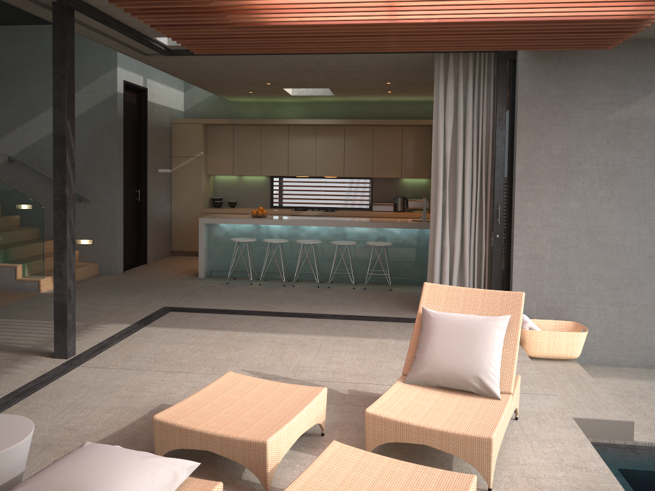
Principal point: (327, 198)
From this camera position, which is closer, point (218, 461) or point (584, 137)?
point (218, 461)

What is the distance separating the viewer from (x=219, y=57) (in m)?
6.76

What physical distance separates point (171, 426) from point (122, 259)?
20.6 feet

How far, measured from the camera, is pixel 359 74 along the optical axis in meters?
7.73

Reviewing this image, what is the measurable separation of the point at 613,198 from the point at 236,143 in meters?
6.84

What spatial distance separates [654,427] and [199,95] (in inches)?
363

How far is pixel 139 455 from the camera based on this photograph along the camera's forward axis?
2315mm

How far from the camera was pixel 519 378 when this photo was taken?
12.1 ft

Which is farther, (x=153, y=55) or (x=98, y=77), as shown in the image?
(x=98, y=77)

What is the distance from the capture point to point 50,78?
28.3 ft

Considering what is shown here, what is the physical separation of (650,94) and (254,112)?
23.4ft

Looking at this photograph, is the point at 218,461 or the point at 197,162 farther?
the point at 197,162

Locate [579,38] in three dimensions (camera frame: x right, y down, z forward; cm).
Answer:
(216, -137, 485)

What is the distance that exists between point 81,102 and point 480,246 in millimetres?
6227

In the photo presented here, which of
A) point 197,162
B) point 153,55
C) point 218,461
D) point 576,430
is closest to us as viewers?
point 218,461

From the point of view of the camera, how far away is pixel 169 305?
21.9 feet

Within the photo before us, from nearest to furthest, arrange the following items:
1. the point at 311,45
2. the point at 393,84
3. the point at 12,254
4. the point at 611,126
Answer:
the point at 311,45
the point at 611,126
the point at 12,254
the point at 393,84

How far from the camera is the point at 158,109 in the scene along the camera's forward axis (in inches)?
393

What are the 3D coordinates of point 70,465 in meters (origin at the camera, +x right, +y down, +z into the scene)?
(-1.00, 1.04, 2.20)

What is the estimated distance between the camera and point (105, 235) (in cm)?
862

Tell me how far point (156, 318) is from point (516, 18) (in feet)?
15.1

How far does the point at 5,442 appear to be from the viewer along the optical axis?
8.19 feet

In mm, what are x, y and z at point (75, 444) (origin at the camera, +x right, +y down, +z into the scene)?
(-1471, 1438, 3296)
